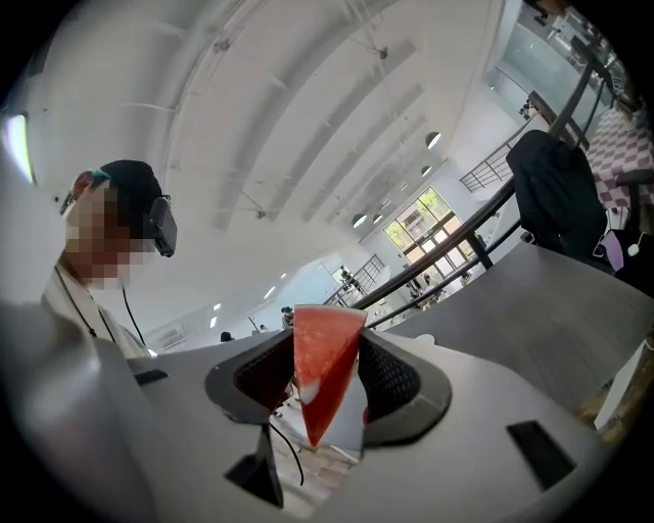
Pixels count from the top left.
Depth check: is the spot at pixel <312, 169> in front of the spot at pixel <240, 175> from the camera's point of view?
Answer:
no
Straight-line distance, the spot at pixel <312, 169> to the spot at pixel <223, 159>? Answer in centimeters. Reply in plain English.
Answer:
Straight-line distance, the spot at pixel <312, 169> to the spot at pixel <223, 159>: 183 centimetres.
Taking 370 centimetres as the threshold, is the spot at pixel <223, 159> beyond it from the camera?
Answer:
no
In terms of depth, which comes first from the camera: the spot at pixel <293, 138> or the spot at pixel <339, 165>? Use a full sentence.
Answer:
In this photo, of the spot at pixel <293, 138> and the spot at pixel <339, 165>, the one closer to the camera is the spot at pixel <293, 138>.
